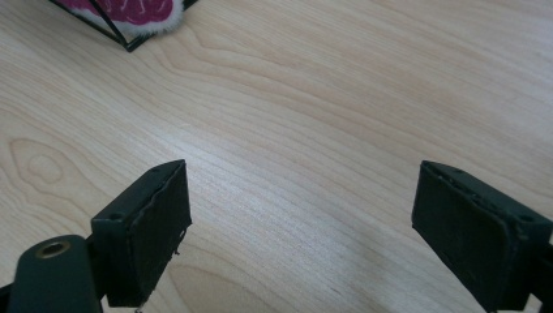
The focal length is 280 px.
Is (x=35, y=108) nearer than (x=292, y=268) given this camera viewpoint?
No

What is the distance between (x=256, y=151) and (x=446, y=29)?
15.8cm

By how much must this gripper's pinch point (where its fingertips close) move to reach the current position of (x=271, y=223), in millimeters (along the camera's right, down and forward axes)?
(-11, 26, 25)

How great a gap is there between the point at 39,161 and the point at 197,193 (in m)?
0.095

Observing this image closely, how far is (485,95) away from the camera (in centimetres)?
16.7

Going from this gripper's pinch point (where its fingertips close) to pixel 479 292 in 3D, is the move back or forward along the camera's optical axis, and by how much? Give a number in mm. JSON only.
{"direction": "back", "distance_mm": 44}

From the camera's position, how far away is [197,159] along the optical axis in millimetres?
155

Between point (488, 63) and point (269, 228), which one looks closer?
point (269, 228)

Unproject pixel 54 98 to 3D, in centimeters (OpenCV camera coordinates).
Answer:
(-14.1, -3.7, 17.9)

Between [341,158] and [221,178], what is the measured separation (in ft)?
0.212

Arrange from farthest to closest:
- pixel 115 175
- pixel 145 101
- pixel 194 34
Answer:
pixel 194 34, pixel 145 101, pixel 115 175

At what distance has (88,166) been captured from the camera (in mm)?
155

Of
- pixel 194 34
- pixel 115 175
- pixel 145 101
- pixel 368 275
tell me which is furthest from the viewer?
pixel 194 34

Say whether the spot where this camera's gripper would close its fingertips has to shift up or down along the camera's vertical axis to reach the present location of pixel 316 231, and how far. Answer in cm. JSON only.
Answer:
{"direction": "down", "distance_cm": 2.9}

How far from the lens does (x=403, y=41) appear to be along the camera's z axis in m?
0.190

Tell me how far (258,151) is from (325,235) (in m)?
0.056

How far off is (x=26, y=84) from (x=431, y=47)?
0.881 feet

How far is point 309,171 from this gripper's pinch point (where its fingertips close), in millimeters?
38

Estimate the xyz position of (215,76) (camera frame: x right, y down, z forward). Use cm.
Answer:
(-3.9, -5.1, 18.2)

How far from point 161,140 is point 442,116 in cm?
16.2

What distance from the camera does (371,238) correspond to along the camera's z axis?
0.133 m

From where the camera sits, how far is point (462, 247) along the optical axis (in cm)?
7.3

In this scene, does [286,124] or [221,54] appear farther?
[221,54]

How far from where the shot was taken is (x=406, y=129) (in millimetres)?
159

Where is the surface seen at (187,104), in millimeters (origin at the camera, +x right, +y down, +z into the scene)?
(-54, -31, 172)

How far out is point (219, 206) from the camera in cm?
14.2

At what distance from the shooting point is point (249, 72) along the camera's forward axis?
0.183 meters
